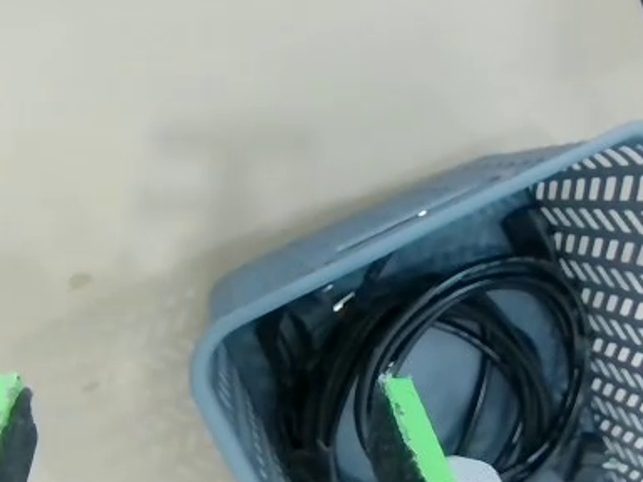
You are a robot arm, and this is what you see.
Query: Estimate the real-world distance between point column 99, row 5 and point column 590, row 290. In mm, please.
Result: Roughly 320 mm.
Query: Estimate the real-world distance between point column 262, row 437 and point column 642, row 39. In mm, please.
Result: Roughly 362 mm.
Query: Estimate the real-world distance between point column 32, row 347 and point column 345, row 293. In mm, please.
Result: Roughly 173 mm.
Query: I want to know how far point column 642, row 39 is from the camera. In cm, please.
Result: Estimated at 37.6 cm.
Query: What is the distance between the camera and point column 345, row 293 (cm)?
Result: Its depth is about 31.4 cm.
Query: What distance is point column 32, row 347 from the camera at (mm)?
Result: The depth is 304 mm.
